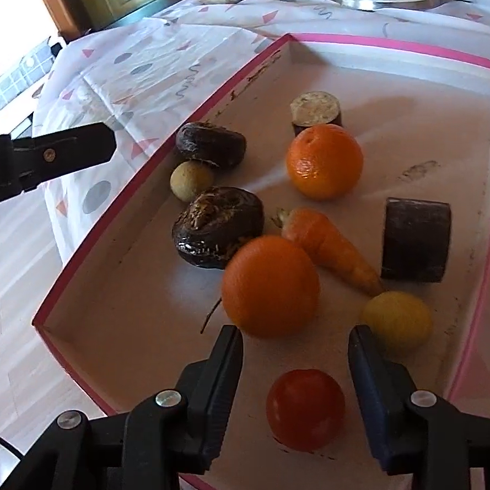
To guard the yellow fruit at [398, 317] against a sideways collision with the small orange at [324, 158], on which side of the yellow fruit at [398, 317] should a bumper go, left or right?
left
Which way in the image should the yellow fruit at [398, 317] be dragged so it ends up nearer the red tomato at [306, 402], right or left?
left
